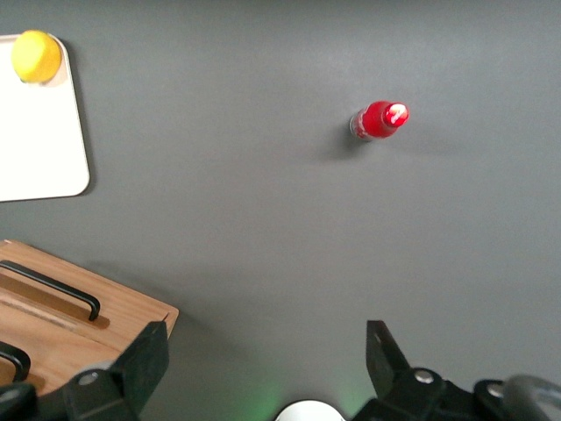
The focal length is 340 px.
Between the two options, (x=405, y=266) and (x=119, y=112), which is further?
(x=405, y=266)

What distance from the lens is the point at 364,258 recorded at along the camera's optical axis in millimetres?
602

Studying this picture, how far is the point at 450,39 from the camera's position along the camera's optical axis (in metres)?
0.54

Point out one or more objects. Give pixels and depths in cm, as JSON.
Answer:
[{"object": "bottle", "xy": [379, 120], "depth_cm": 42.1}]

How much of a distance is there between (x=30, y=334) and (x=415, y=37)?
2.269 feet

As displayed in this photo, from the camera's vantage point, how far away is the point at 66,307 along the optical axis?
0.48 metres

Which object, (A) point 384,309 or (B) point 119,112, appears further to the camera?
(A) point 384,309

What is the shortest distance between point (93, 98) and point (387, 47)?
487 mm

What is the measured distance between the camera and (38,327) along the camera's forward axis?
428mm

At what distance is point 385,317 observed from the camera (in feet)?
2.04

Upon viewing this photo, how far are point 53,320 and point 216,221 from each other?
0.27m

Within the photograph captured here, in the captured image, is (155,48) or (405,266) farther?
(405,266)

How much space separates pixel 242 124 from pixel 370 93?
0.22m

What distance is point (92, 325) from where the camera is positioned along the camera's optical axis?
0.47 m

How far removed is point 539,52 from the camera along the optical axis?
1.772 feet

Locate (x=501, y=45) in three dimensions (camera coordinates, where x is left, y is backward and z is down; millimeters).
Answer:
(-350, -538, -267)

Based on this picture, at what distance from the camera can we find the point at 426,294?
61.4 cm

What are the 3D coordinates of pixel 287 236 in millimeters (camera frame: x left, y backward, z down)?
(-6, -595, 44)
